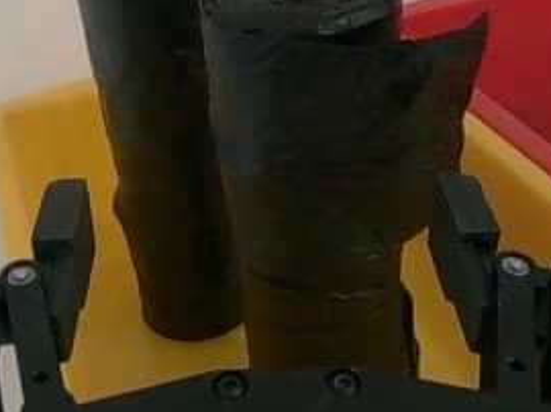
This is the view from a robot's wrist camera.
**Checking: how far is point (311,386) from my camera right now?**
Maybe 11.8 cm.

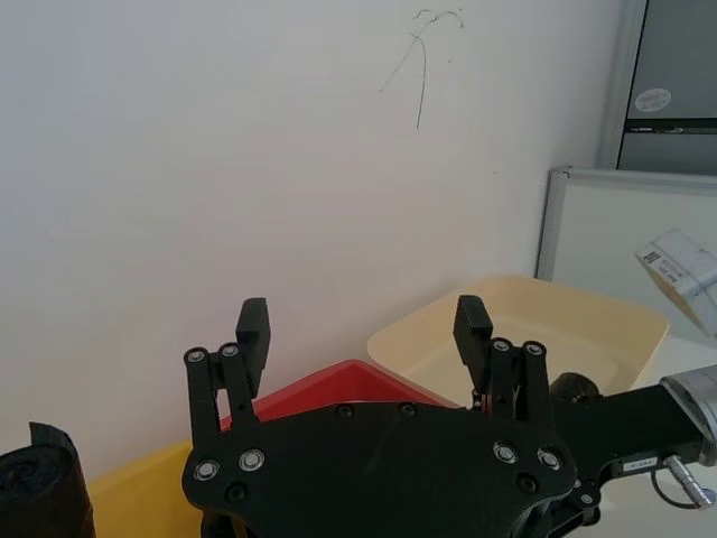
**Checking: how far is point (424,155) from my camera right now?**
Maybe 58.3 cm.

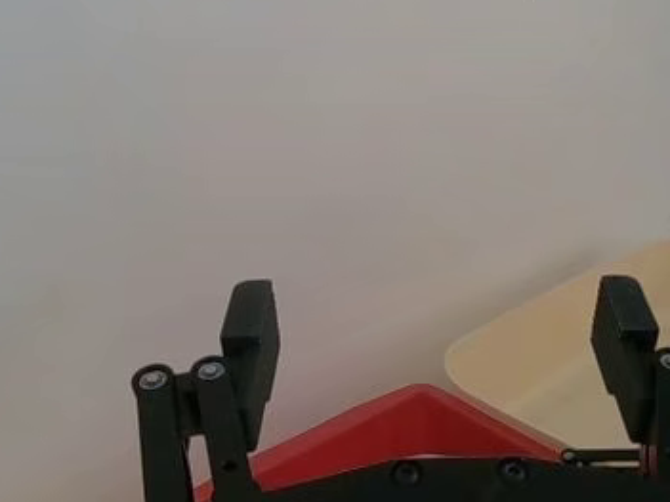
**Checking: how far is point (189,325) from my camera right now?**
Maybe 43.3 cm.

